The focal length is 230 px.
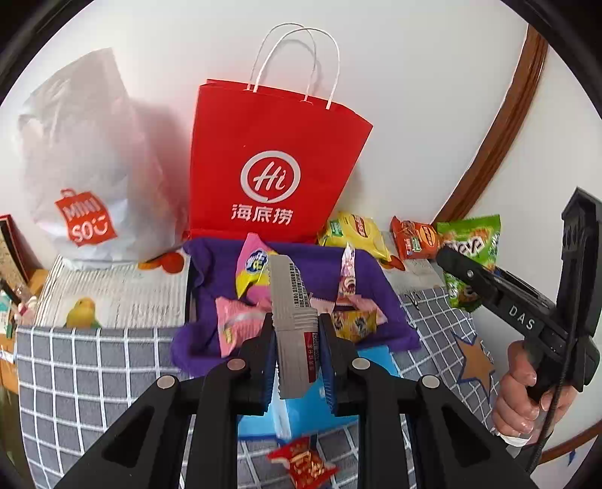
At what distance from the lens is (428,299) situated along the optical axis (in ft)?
1.47

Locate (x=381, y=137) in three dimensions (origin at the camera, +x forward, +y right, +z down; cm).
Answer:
(39.6, 17.1, -24.8)

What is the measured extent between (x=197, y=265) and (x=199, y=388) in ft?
0.90

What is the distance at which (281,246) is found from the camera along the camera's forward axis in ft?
1.29

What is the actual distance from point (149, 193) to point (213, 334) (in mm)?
207

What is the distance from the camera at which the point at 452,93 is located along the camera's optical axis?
31.5cm

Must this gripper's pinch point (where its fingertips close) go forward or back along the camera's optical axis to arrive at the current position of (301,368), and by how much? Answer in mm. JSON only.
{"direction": "back", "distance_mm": 27}

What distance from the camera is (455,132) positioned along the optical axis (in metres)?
0.40

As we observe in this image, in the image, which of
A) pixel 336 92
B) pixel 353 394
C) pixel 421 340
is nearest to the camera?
pixel 353 394

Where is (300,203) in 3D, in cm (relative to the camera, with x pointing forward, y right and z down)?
(34.8, 0.6, -8.9)

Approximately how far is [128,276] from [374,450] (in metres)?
0.38

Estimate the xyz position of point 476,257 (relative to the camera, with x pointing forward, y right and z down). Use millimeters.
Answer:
(143, 143, -3)

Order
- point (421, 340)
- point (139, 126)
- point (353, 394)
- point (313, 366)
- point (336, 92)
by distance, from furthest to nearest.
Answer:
point (421, 340) → point (336, 92) → point (139, 126) → point (313, 366) → point (353, 394)

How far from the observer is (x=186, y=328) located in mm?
236

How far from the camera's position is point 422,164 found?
0.47m

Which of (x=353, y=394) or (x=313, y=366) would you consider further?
(x=313, y=366)

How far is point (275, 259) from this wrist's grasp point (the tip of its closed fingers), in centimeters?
3.8

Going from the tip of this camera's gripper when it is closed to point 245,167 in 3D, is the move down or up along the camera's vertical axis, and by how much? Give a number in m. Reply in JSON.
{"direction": "up", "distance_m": 0.158}

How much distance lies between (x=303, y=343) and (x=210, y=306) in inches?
8.90

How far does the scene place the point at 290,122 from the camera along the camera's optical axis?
0.25 m

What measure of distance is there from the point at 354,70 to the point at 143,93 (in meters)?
0.34

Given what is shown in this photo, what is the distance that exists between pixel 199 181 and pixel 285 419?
30.4 cm

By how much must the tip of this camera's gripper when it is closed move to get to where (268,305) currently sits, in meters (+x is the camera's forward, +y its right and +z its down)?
(0.165, -0.037, 0.023)

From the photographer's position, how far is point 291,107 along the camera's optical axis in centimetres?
23.3

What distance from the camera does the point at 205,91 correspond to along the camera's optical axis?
192 millimetres

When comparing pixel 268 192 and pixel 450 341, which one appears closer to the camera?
pixel 268 192

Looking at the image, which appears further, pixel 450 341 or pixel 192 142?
pixel 450 341
